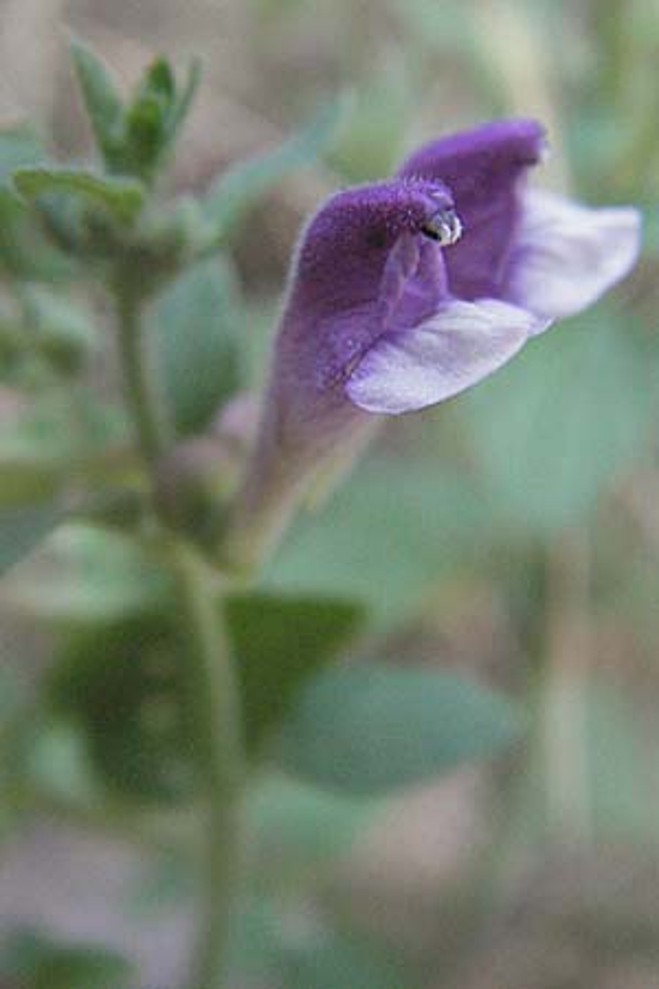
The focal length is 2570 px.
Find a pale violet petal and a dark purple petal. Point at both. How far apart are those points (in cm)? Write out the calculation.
Pale violet petal: pixel (438, 357), depth ≈ 9.1 cm
Dark purple petal: pixel (332, 337), depth ≈ 9.6 cm
Gap across the image ≈ 0.4 cm
Depth gap = 9.6 - 9.1 = 0.5 cm
Distance = √(gap across the image² + depth gap²) = √(0.4² + 0.5²) = 0.6 cm
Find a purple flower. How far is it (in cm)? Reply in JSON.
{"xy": [420, 299], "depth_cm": 9.5}
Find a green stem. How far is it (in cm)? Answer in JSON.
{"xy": [139, 379], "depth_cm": 10.3}
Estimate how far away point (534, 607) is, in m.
0.164
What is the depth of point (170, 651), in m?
0.120
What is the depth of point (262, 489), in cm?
10.5
